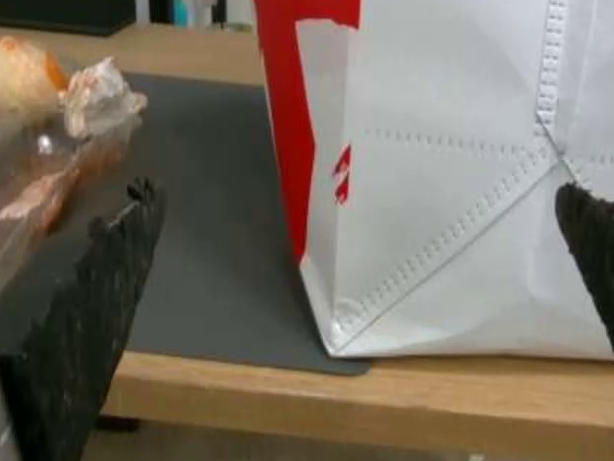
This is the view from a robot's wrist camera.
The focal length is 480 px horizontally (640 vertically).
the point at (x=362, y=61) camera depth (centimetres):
22
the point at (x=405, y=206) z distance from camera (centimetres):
24
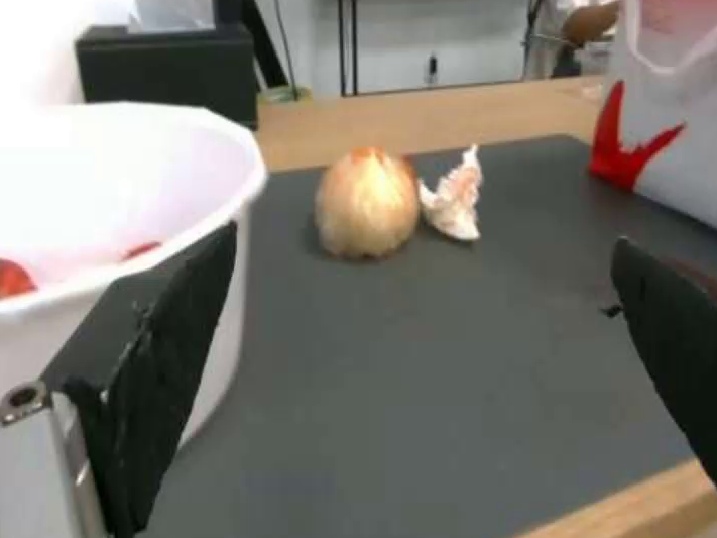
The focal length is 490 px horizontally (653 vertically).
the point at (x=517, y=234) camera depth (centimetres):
41
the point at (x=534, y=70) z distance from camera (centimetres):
229
